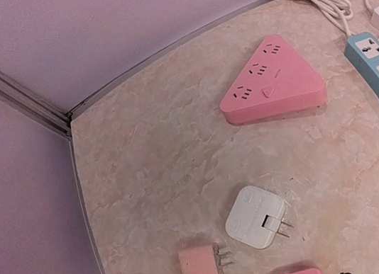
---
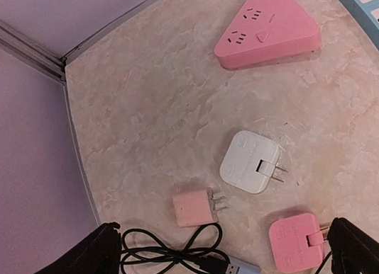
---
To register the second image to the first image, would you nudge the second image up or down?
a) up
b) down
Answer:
b
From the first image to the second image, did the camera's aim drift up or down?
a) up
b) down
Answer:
b
